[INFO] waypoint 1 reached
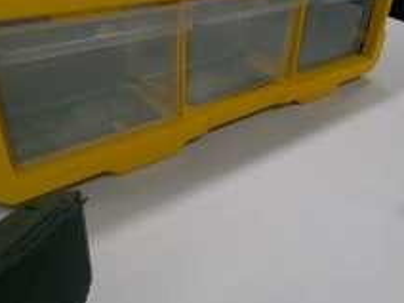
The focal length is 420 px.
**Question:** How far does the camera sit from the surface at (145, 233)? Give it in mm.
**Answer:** ~244 millimeters

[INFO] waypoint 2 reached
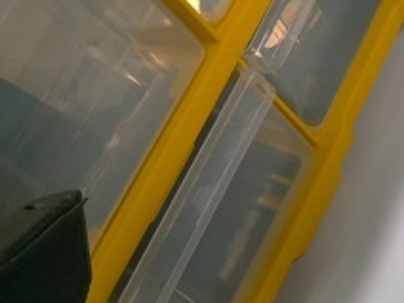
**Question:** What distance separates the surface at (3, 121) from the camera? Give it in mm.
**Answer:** ~135 millimeters

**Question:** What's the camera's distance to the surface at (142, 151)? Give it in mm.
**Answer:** ~167 millimeters

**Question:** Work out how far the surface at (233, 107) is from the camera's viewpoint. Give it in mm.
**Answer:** ~175 millimeters

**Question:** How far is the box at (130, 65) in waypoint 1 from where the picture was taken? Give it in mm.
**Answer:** ~258 millimeters

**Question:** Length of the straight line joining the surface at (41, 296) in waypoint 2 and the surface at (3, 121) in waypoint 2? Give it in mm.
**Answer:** ~76 millimeters

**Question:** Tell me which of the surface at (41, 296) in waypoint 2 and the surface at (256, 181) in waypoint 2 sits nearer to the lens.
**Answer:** the surface at (41, 296) in waypoint 2

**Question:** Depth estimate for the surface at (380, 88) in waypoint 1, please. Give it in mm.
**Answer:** ~429 millimeters

